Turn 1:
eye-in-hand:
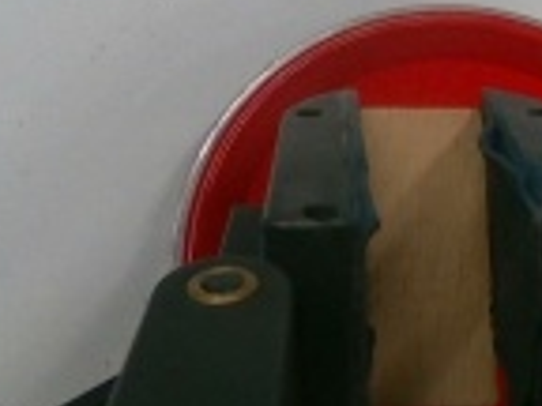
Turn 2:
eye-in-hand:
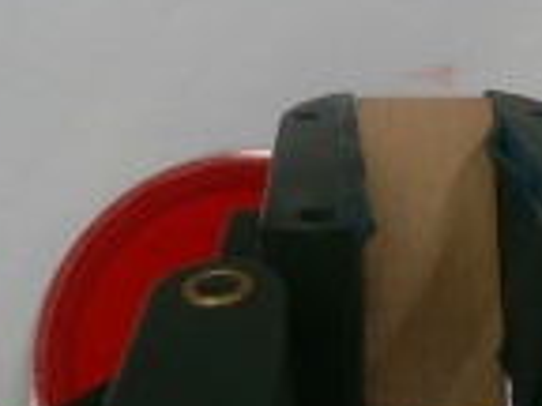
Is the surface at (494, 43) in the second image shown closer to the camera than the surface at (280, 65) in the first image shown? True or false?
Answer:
false
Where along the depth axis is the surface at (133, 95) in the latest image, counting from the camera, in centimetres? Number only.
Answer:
19.6
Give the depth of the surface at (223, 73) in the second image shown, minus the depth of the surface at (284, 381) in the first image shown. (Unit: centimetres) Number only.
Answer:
13.1
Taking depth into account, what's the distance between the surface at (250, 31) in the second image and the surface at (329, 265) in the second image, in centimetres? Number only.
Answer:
12.9
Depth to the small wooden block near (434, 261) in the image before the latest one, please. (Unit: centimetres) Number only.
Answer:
8.7
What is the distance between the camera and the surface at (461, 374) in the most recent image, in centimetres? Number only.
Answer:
9.3
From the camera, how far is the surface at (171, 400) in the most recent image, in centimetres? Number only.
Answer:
6.4
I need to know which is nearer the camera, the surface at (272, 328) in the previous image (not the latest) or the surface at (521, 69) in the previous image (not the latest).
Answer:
surface at (272, 328) in the previous image (not the latest)
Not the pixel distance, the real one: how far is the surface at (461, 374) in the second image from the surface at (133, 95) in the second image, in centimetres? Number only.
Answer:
12.5
